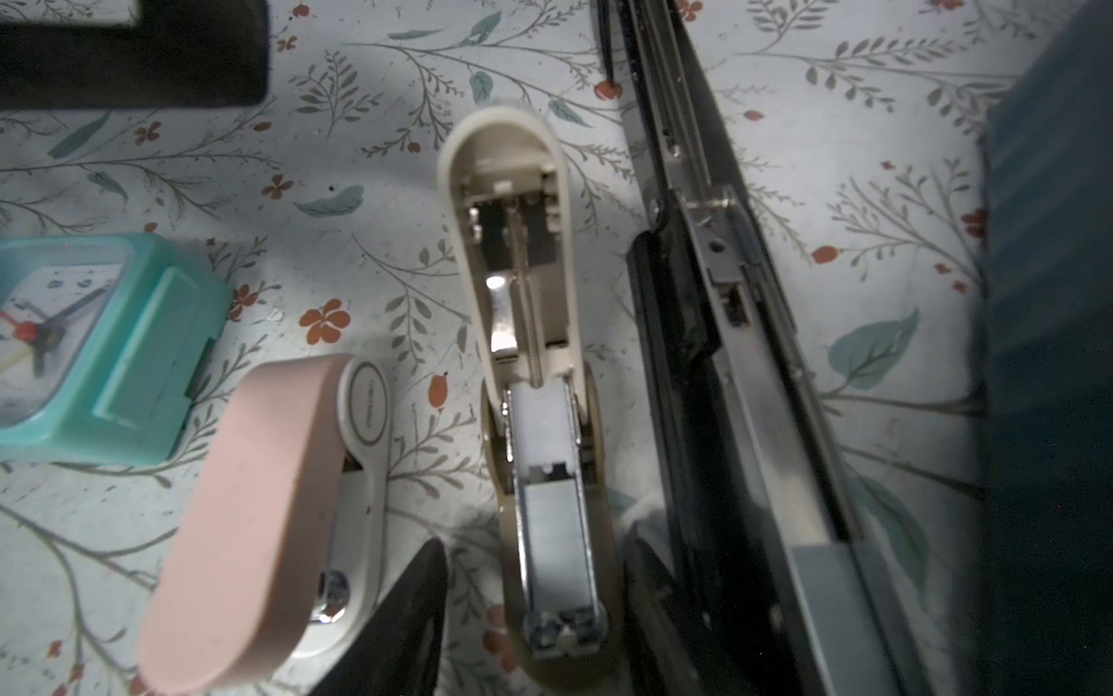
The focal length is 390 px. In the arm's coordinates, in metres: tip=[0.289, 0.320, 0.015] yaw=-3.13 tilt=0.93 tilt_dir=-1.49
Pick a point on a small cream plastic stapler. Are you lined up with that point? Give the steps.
Small cream plastic stapler: pixel (503, 157)
Spot straight below the gripper: (531, 561)
Gap right in the image: about 0.002 m
Gap up in the image: about 0.056 m
Image right, in the arm's axes = (cos(yaw), sin(yaw)) = (cos(-3.13), sin(-3.13)) = (-1.000, -0.012)
Image up, in the arm's axes = (-sin(yaw), cos(yaw)) = (0.012, -1.000)
Move = gap right * image right + gap up * image up = 0.002 * (-1.000, -0.012) + 0.056 * (0.012, -1.000) = (-0.001, -0.056) m
Target = tip + move = (0.289, 0.320) + (-0.001, -0.056) = (0.288, 0.264) m
Length of the move = sqrt((-0.001)^2 + (-0.056)^2) = 0.056 m
Lined up (within 0.02 m)? 0.056 >= 0.02, so no
